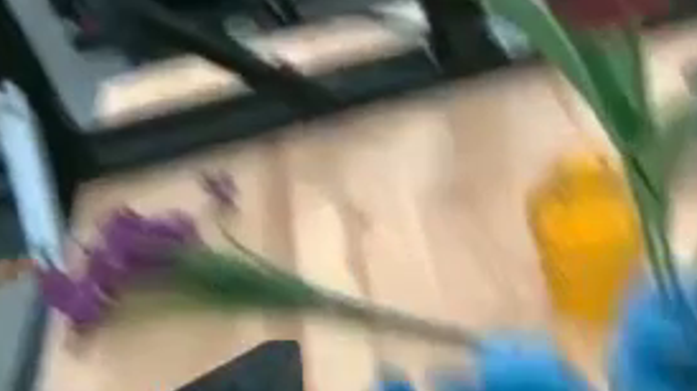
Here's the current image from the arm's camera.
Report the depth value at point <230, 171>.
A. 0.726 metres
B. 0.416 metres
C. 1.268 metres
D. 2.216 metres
A.
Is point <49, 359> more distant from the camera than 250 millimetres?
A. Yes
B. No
A.
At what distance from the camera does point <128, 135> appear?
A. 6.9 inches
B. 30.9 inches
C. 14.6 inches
B.
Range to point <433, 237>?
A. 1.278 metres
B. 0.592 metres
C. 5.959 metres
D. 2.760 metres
B.
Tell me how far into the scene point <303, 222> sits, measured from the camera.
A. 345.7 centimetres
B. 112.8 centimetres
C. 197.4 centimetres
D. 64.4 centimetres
D.
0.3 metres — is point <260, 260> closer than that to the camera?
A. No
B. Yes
A.
